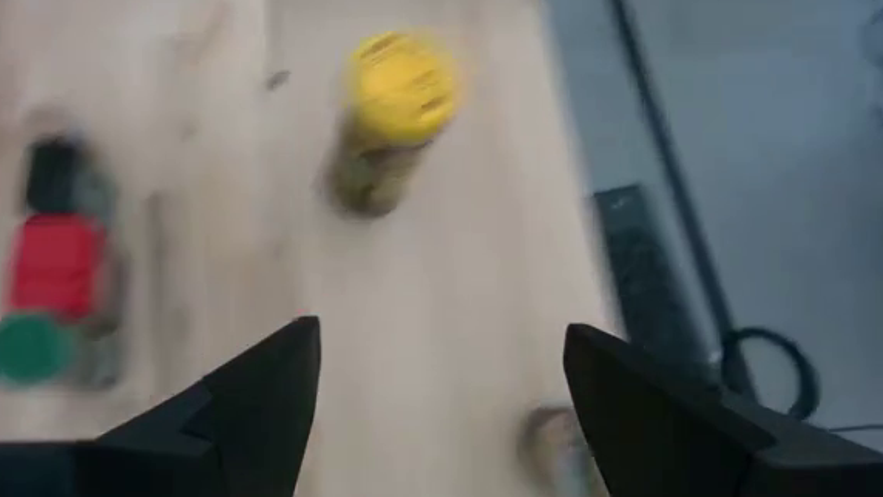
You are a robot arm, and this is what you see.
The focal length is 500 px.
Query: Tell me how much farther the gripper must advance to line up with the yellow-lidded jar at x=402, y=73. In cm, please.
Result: About 12.3 cm
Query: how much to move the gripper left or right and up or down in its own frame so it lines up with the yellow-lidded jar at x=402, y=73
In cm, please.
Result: 1.0 cm left, then 5.5 cm up
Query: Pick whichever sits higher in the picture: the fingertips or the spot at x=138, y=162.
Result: The spot at x=138, y=162
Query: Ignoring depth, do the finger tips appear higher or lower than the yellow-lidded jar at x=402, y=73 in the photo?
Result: Lower
